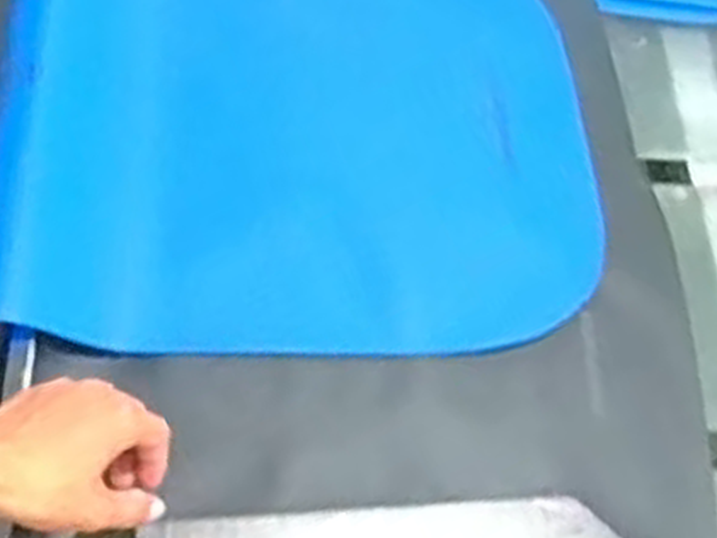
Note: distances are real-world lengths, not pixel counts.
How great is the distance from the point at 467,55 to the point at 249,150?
0.20 m

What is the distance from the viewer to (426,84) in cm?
92.9

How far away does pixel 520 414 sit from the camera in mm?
808

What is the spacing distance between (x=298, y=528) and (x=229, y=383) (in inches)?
4.29

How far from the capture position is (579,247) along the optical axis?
875mm

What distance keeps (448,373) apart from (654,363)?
0.15 meters

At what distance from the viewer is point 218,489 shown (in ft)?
2.47

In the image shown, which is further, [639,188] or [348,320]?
[639,188]

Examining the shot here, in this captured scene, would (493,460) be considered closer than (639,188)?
Yes

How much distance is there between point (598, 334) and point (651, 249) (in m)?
0.09

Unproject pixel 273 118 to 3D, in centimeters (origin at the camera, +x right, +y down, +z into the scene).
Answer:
(-6.7, -11.8, 89.7)

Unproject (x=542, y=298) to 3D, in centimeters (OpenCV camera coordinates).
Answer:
(13.0, 2.1, 84.8)

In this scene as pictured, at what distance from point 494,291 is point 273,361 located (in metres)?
0.17

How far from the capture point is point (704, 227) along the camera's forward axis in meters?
0.90

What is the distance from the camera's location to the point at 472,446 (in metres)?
0.79

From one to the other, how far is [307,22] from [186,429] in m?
0.36

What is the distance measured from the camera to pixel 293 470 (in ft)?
2.52

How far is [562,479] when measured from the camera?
31.11 inches

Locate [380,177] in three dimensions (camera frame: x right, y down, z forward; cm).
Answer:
(1.6, -7.0, 88.6)

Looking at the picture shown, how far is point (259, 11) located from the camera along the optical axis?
947 mm
